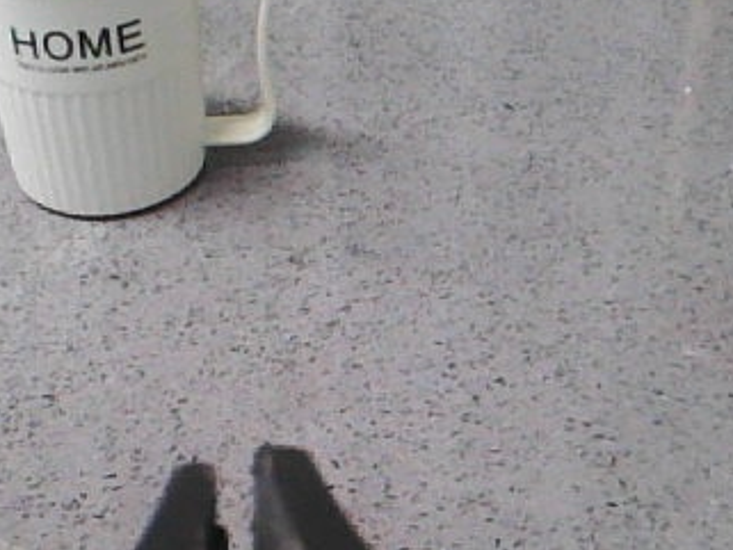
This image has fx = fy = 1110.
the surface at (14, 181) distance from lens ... 42 cm
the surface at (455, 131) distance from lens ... 44 cm
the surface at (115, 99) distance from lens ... 36 cm
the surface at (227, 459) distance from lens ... 31 cm
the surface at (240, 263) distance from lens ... 38 cm
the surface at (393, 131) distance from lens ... 44 cm
